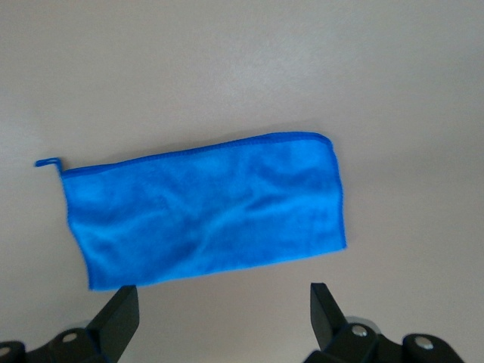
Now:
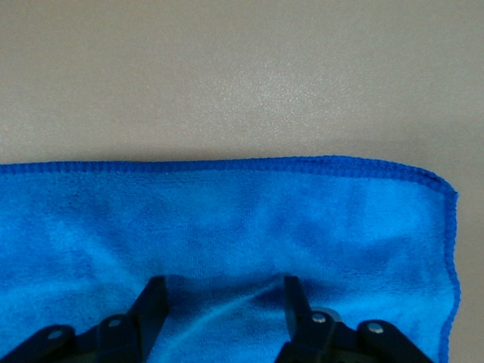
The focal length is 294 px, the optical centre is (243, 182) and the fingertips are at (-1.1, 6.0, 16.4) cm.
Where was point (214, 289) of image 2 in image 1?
[224, 204]
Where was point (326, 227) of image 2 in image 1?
[273, 168]
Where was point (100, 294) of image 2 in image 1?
[173, 215]
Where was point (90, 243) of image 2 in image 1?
[164, 192]
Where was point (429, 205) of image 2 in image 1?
[323, 150]
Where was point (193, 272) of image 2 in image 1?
[214, 198]
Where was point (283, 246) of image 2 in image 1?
[254, 180]
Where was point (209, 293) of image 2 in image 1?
[223, 206]
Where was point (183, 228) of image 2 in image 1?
[206, 179]
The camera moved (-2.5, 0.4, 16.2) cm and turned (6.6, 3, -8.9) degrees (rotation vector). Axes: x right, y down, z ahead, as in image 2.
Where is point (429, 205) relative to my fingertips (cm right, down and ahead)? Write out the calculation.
Match in image 1: (323, 150)
Lens distortion: small
Without the rotation = (323, 150) rotated by (-6.6, -3, 8.9) degrees = (308, 195)
Disparity in x = 308 - 429 = -121 px
Pixels from centre = 308 - 243 = 65 px
Depth = (focal length * move right - pixels from centre * move ahead) / disparity = (294 * (-2.5) - 65 * 16.2) / (-121) = (-735 - 1053) / (-121) = -1788 / (-121) = 14.8 cm
Right of the camera = (x - centre x) * depth / focal length = (429 - 243) * 14.8 / 294 = 9.4 cm
Down from the camera = (y - centre y) * depth / focal length = (205 - 182) * 14.8 / 294 = 1.2 cm
Offset = (right, down, depth) - fingertips = (9.4, 1.2, 14.8) - (-1.1, 6.0, 16.4) = (10.5, -4.8, -1.6) cm
Would closing now pinch that exact spot? no
